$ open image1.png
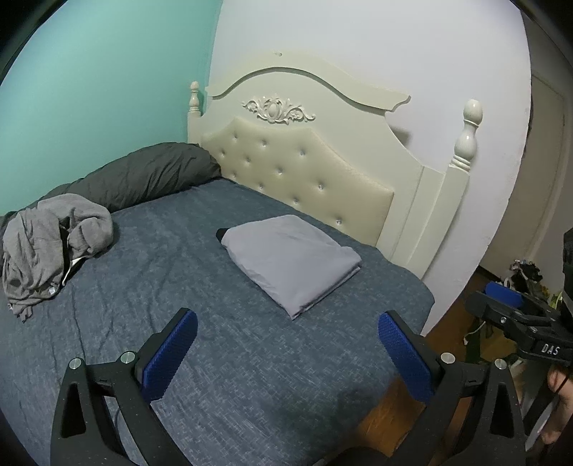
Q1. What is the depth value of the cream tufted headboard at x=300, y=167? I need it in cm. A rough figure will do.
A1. It's 78 centimetres away.

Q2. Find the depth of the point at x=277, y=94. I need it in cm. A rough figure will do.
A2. It's roughly 72 centimetres from the lens.

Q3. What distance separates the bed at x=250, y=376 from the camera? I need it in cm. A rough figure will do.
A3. The bed at x=250, y=376 sits about 35 centimetres away.

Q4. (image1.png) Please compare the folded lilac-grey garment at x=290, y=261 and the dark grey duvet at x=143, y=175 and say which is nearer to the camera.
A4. The folded lilac-grey garment is closer to the camera.

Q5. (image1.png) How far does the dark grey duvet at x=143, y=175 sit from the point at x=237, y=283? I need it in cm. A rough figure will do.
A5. Roughly 70 centimetres.

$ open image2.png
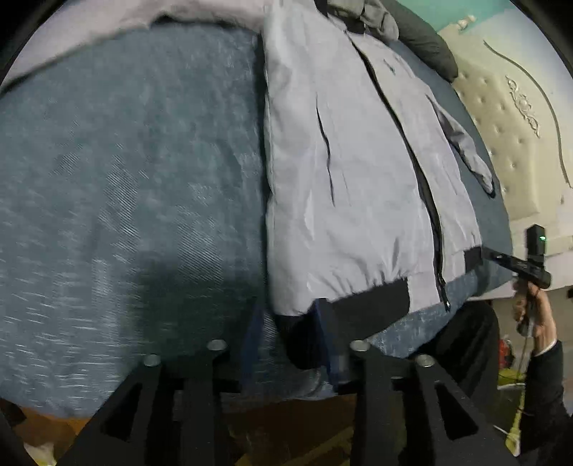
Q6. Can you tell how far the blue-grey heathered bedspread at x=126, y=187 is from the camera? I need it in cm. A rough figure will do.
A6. 12 centimetres or so.

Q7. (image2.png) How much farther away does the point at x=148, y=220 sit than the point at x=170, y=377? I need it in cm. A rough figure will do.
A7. Roughly 7 centimetres farther from the camera.

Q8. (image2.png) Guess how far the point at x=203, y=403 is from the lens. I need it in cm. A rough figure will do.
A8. It's about 5 centimetres away.

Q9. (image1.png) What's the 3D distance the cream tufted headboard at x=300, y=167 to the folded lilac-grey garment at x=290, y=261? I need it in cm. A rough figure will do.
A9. 39 centimetres

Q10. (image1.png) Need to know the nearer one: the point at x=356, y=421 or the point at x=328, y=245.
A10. the point at x=356, y=421

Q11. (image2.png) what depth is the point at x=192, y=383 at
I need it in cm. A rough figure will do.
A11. Approximately 6 centimetres.

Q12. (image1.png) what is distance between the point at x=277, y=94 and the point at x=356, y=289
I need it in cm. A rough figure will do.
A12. Roughly 75 centimetres.

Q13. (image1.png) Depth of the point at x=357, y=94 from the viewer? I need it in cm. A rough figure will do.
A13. Estimated at 53 centimetres.

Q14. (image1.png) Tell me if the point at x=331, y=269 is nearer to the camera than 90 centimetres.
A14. yes

